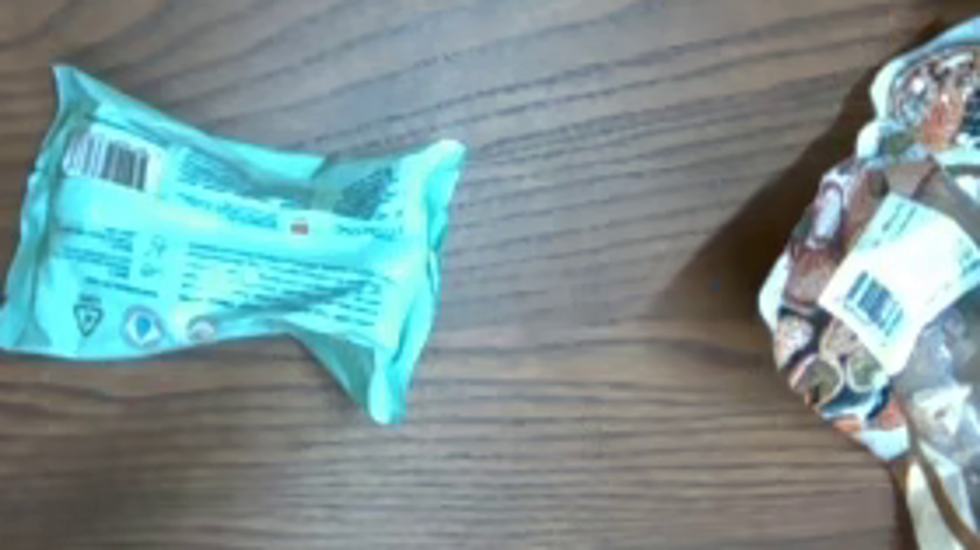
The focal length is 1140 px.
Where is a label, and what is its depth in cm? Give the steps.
Location: (918, 264)
Edges: (858, 236), (939, 313)
Size in pixels = √((939 - 858)² + (313 - 236)²) = 112 px
Actual size ≈ 3.5 cm
Distance from the camera = focal length × actual size / size in pixels = 1140 × 3.5 / 112 = 35.6 cm
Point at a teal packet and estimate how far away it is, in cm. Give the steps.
Location: (201, 239)
Edges: (25, 206), (437, 286)
Size in pixels = √((437 - 25)² + (286 - 206)²) = 420 px
Actual size ≈ 12.3 cm
Distance from the camera = focal length × actual size / size in pixels = 1140 × 12.3 / 420 = 33.4 cm
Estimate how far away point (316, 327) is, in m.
0.328
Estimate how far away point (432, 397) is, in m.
0.363
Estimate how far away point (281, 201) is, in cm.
32.8
